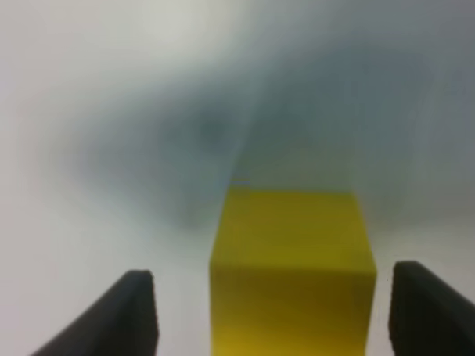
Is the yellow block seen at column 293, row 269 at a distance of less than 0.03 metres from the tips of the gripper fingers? Yes
